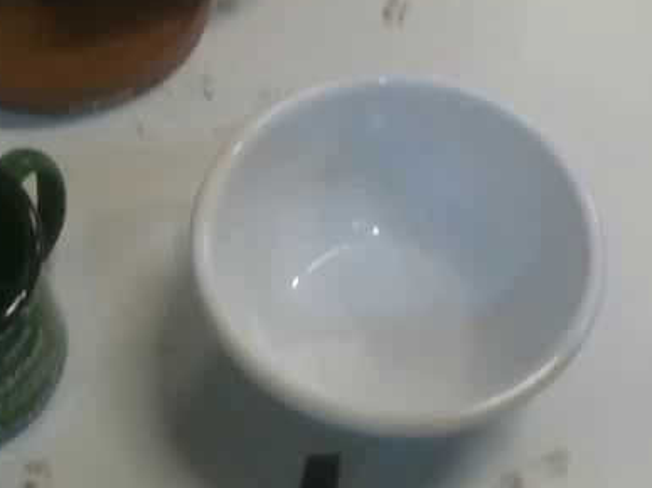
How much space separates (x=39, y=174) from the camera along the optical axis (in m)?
0.390

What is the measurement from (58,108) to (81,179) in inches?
1.45

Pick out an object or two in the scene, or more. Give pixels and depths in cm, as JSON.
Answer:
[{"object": "bowl", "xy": [395, 253], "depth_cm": 41.1}]

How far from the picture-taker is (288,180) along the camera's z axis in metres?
0.385

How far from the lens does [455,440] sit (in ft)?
1.269

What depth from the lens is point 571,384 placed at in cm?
40.2

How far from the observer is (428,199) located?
40.4cm

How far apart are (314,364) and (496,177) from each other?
0.099 meters

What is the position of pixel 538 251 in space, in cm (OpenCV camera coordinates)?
(7.8, 0.3, 37.0)

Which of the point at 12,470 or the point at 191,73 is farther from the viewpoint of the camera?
the point at 191,73

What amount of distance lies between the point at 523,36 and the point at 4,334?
29.6cm

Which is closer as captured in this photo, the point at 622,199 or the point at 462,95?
the point at 462,95

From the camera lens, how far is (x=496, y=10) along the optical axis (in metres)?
0.512

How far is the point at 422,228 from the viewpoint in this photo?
1.342 feet

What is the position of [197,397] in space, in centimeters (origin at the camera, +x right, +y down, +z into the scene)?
(-4.9, 6.0, 39.3)

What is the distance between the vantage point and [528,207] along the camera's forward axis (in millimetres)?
375

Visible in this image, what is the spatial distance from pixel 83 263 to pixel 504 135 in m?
0.179
